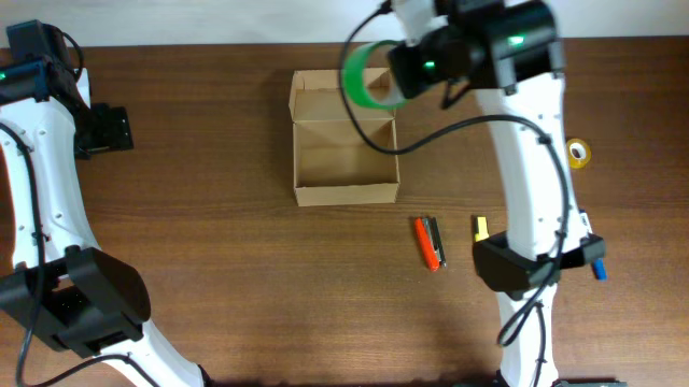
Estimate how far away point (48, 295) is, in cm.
50.1
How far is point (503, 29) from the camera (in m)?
0.427
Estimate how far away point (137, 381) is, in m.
0.584
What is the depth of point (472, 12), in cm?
47.7
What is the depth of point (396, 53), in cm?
58.8
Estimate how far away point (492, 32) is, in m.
0.426
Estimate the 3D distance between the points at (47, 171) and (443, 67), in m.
0.419
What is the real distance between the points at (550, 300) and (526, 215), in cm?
16.0
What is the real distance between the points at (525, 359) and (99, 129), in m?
0.660
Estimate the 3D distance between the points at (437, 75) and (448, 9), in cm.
9.0
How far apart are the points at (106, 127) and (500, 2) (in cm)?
54.7
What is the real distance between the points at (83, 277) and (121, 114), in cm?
36.5
